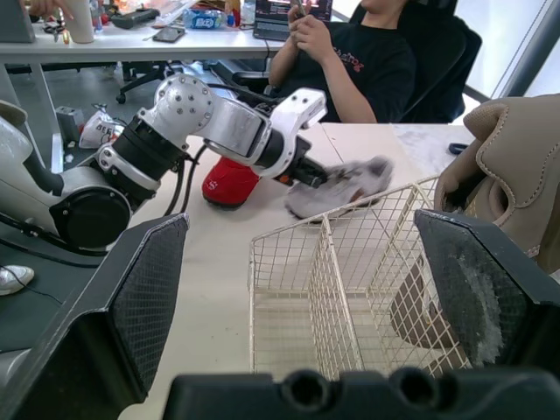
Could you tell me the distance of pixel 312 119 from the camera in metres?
0.417

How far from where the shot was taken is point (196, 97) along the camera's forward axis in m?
0.325

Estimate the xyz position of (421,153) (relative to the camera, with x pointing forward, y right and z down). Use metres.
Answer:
(0.706, 0.294, -0.118)

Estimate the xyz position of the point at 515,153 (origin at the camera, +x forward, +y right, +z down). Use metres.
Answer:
(0.157, 0.110, -0.026)

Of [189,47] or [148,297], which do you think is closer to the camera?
[148,297]

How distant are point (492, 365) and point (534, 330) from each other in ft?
0.041

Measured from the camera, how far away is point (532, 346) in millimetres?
62

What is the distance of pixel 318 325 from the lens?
351 mm

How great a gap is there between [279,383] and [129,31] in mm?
1420

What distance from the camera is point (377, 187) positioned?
0.461m

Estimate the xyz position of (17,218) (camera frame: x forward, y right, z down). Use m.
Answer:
(0.283, -0.221, 0.007)

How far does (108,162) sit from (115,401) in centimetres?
30.1

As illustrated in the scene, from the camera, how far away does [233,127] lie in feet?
1.129

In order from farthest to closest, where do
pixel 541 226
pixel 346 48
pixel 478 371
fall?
pixel 346 48 > pixel 541 226 > pixel 478 371

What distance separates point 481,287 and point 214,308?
0.341 meters

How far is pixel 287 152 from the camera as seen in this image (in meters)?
0.386

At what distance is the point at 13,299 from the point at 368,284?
1.326 metres

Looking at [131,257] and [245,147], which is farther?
[245,147]

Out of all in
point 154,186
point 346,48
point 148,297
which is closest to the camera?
point 148,297

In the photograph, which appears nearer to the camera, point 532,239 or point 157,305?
point 157,305

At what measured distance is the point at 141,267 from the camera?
0.070m

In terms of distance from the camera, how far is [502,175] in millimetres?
165
